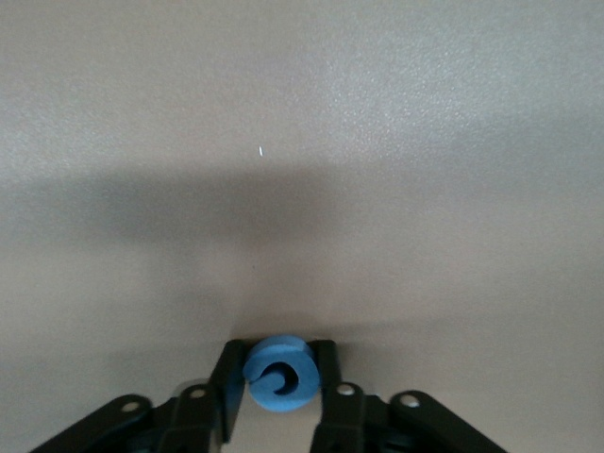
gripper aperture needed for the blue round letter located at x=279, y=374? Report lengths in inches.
Approx. 1.1 in.
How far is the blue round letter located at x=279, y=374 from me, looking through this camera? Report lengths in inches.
Approx. 5.8 in.
